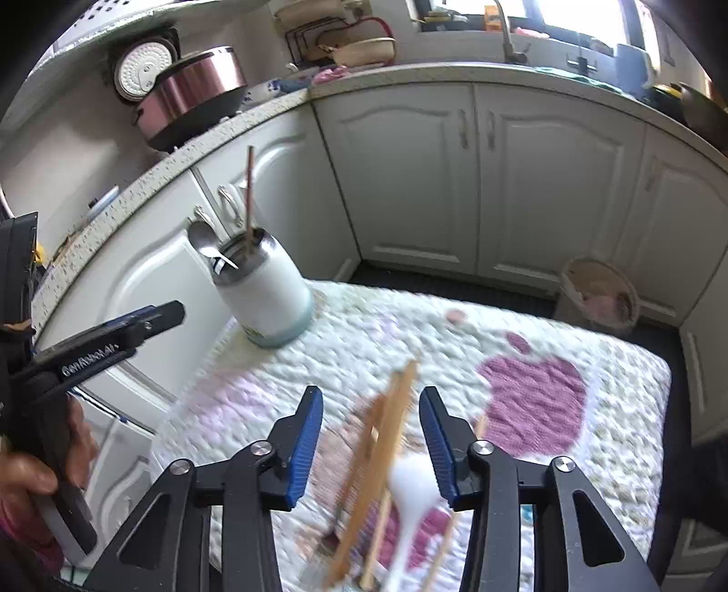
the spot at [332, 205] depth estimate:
866 millimeters
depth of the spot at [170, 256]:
424 millimeters
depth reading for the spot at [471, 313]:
308 millimeters
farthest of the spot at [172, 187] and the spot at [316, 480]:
the spot at [172, 187]
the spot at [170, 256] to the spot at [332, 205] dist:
573 millimeters
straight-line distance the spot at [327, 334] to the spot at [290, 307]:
57 millimeters
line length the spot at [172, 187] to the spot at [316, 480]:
525 millimeters
